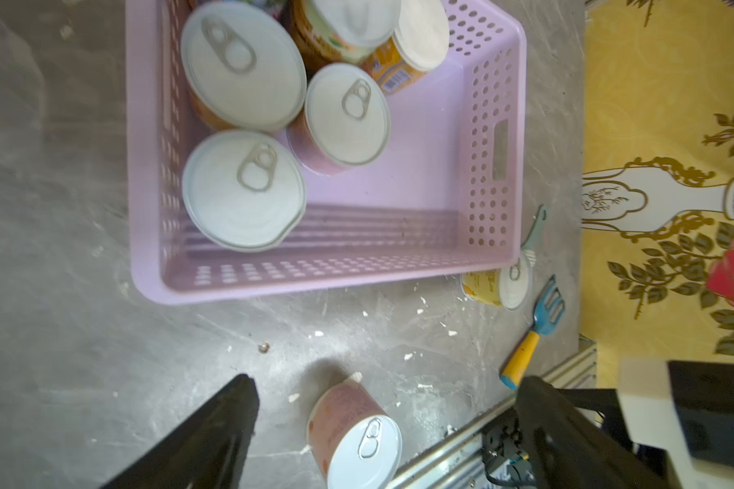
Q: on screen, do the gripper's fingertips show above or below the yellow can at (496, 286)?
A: Below.
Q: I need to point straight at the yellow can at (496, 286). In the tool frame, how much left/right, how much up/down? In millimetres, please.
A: Right 142 mm; down 121 mm.
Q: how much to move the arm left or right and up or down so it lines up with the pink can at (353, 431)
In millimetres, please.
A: Left 25 mm; down 162 mm.
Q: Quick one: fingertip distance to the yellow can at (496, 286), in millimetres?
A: About 286 mm.
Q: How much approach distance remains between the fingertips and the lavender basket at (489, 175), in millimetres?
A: About 279 mm.
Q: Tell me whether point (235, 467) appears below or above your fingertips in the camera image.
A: Below.
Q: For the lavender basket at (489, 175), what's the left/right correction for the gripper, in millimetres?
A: Right 135 mm.
